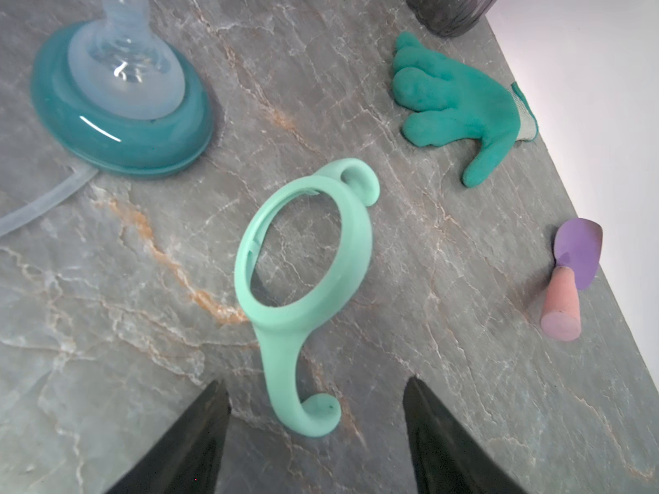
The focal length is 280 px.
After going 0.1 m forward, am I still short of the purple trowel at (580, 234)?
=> Yes
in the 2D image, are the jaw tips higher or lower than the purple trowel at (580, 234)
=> In the 2D image, the jaw tips appear lower than the purple trowel at (580, 234).
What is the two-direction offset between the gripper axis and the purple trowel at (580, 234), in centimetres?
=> It's 31 cm right and 5 cm down.
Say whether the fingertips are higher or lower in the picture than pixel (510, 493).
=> In the picture, the fingertips appear higher than pixel (510, 493).
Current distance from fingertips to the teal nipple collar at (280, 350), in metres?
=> approx 0.02 m
